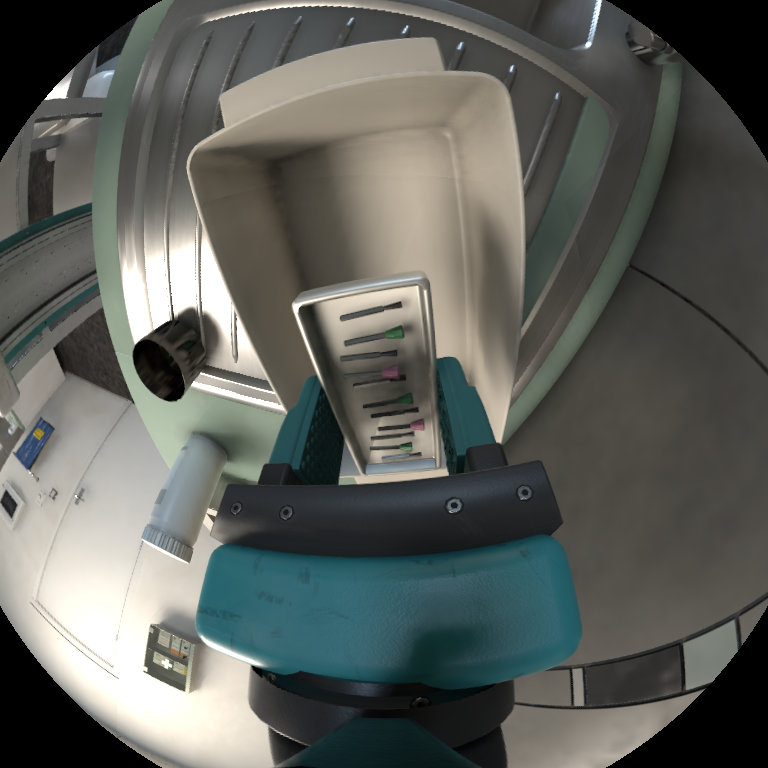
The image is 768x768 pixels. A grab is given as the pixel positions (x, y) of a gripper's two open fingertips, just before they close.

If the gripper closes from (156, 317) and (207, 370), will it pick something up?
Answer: Yes

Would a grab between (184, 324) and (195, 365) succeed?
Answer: No

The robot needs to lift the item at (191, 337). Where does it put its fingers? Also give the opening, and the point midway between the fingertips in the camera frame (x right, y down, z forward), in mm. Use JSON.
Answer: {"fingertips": [[162, 315], [207, 377]], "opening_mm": 89, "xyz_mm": [-219, -40, 235]}

